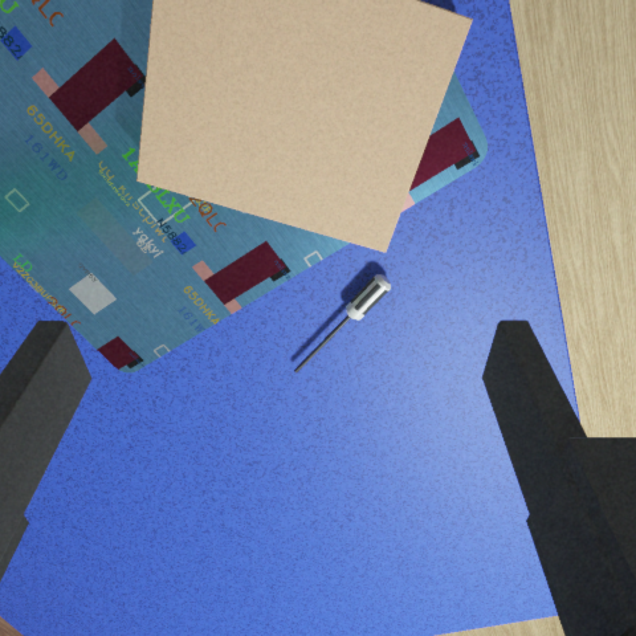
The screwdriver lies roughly 291 mm from the fingertips.
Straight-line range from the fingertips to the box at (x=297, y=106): 238 mm.
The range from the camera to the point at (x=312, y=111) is 317 mm.
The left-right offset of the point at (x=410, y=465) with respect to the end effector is 103 mm right.
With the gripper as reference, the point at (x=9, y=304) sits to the left.
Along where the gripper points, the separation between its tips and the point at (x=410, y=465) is 212 mm.
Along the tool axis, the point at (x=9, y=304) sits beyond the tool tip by 262 mm.
